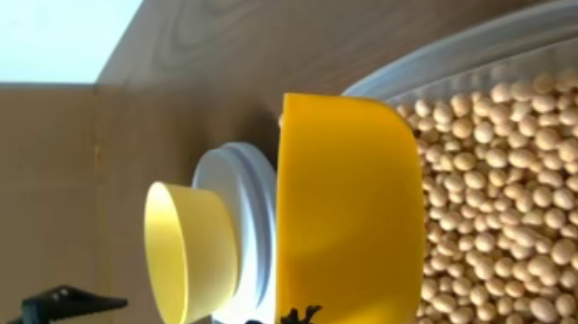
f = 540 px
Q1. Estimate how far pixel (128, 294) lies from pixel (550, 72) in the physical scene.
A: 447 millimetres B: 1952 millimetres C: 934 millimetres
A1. C

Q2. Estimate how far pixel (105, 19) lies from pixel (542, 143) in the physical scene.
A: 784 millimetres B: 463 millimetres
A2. A

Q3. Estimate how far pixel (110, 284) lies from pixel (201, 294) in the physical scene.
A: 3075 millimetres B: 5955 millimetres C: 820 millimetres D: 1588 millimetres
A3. C

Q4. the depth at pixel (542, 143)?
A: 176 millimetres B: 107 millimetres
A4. A

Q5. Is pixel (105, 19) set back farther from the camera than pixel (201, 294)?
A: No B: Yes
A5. B

